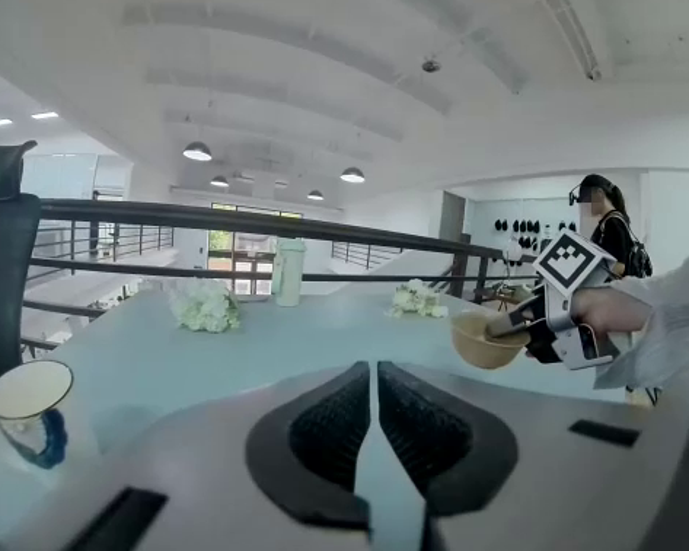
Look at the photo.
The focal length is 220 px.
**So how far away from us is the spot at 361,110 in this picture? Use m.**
3.618

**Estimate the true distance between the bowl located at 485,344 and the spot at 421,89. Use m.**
4.307

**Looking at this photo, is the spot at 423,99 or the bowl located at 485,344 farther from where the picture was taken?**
spot at 423,99

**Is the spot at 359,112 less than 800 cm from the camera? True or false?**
True.

